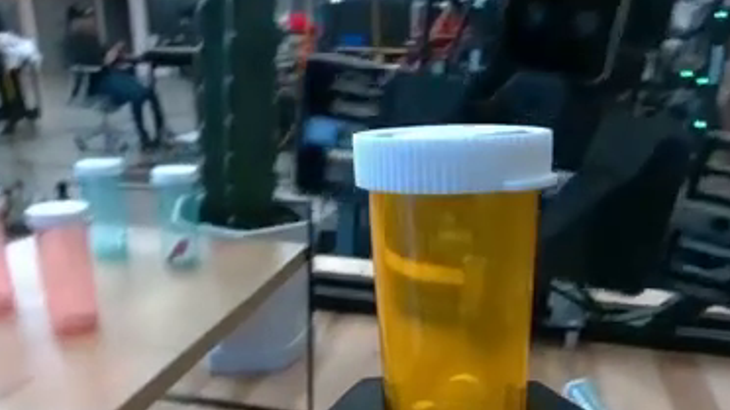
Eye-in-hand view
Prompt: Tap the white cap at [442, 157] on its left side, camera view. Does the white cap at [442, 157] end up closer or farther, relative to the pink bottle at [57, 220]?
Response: farther

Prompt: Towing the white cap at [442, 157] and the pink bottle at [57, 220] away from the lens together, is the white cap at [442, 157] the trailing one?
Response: yes

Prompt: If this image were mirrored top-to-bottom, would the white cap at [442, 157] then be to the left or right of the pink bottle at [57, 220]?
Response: right

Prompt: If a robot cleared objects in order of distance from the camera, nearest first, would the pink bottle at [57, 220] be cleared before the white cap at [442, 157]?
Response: no

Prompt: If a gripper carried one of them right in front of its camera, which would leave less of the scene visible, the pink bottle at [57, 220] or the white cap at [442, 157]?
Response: the pink bottle

